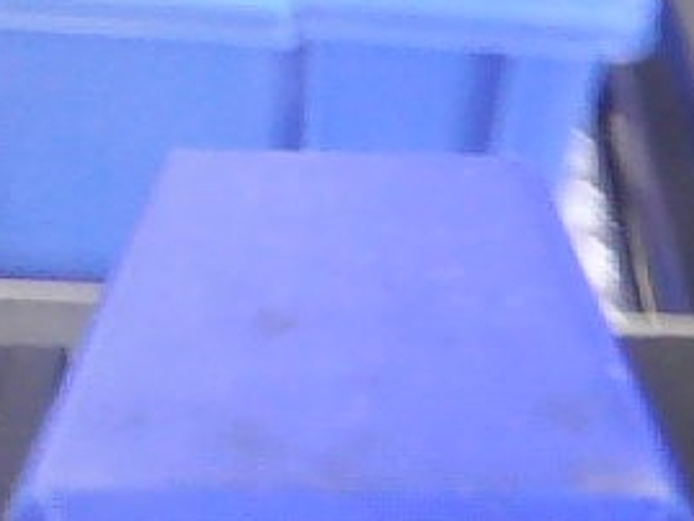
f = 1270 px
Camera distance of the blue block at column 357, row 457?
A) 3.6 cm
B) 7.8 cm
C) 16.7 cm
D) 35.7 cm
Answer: B
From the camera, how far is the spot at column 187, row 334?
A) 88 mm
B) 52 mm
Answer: A
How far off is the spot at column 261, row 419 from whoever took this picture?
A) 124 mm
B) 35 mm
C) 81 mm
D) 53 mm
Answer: C
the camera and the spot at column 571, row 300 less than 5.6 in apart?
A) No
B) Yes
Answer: B
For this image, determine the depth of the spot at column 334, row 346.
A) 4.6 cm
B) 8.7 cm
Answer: B
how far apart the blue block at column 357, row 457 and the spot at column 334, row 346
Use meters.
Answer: 0.011 m.
